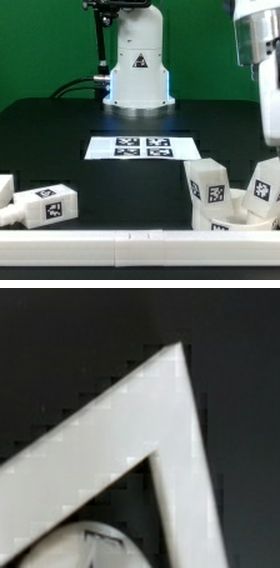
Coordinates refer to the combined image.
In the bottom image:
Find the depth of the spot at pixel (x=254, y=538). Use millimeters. Its depth is about 179 mm.
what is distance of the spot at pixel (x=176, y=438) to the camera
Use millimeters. It's roughly 137 mm from the lens.
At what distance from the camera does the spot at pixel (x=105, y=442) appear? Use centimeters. Somewhere near 13.2 cm.
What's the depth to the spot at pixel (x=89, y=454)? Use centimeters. 13.1 cm or so.
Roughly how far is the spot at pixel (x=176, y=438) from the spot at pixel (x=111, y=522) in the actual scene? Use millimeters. Around 48 mm.
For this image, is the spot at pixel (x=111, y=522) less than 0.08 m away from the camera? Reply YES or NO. NO.
